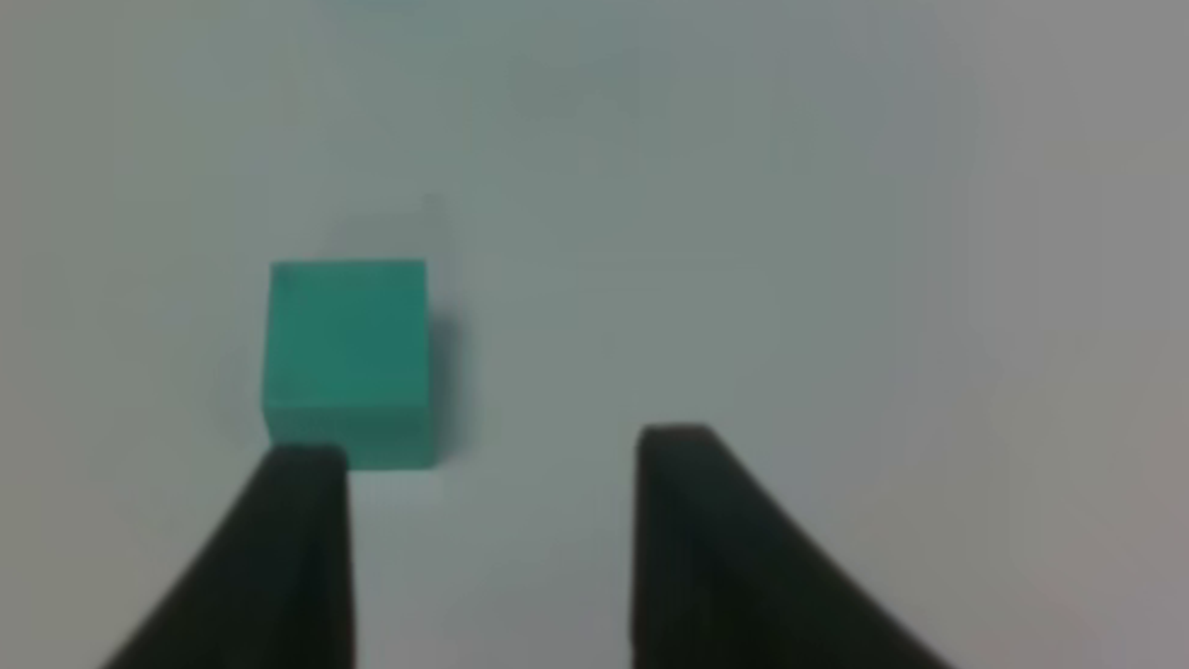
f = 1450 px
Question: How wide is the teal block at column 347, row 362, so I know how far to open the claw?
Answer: About 0.041 m.

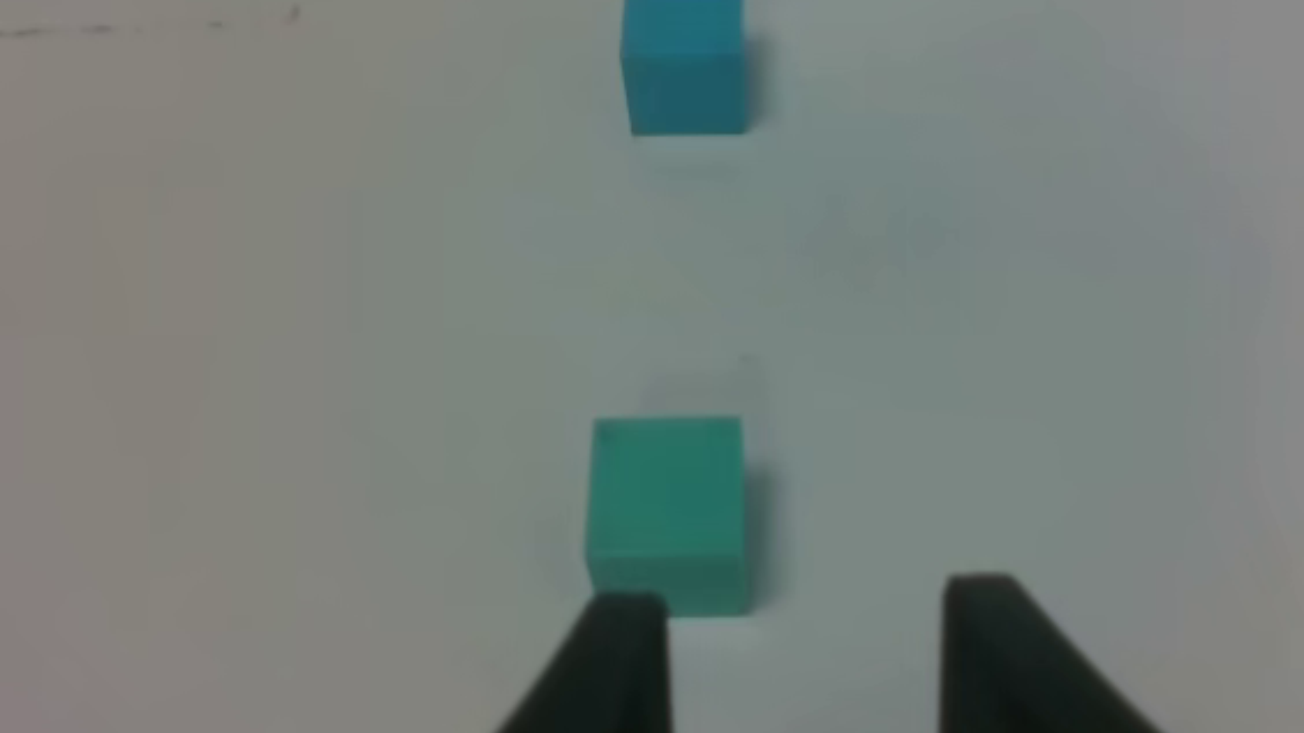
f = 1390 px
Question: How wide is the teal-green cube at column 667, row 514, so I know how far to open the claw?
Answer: About 0.041 m.

